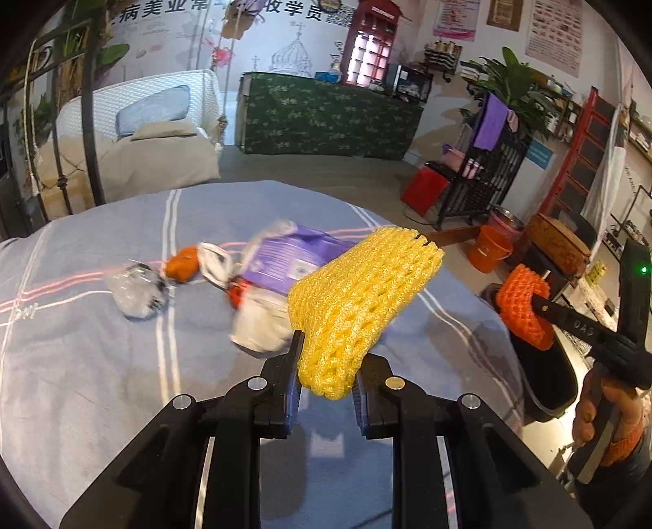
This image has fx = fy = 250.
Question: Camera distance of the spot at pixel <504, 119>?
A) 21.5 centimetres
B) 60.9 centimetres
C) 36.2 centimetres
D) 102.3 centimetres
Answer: D)

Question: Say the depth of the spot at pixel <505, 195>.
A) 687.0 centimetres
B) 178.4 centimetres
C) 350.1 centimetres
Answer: B)

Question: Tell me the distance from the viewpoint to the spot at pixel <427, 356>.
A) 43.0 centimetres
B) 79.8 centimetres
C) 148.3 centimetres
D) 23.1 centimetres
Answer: D)

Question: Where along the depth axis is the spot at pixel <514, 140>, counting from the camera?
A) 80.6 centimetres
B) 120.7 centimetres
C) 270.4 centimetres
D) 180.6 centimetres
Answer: B)

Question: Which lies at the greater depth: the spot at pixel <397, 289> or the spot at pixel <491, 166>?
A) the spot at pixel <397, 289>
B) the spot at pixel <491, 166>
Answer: B)

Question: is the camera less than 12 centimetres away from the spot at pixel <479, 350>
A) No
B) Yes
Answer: A)

